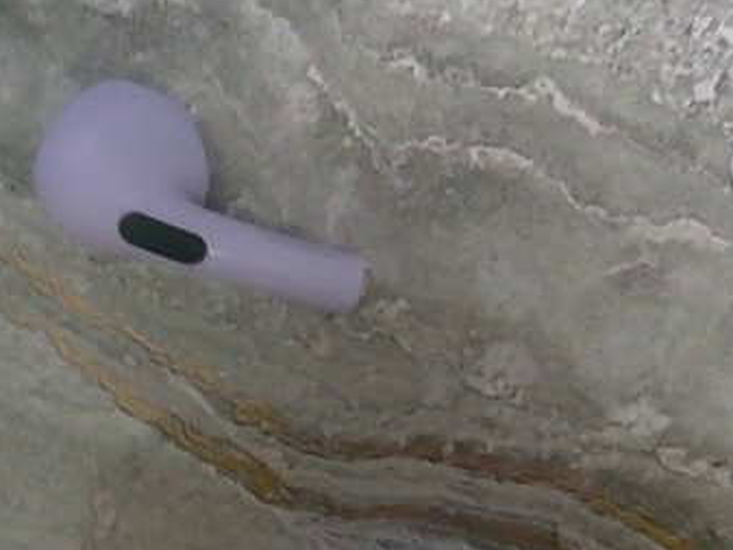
Q: What's the distance from my viewpoint to the surface at (7, 503)? Tell me briefly.
A: About 3.8 inches from the camera.
Q: What's the distance from my viewpoint to the surface at (283, 440)? Tell me briefly.
A: About 3.7 inches from the camera.
Q: What's the distance from my viewpoint to the surface at (85, 372)? Tell me briefly.
A: About 3.7 inches from the camera.
